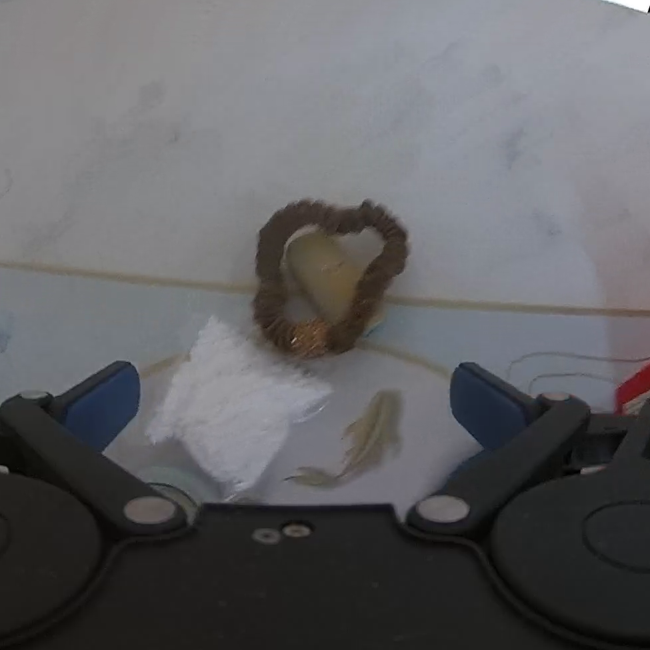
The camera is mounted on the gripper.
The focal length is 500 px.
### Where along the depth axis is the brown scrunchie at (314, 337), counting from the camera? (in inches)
Depth: 7.4 inches.

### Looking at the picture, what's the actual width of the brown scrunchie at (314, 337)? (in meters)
I'd estimate 0.056 meters.

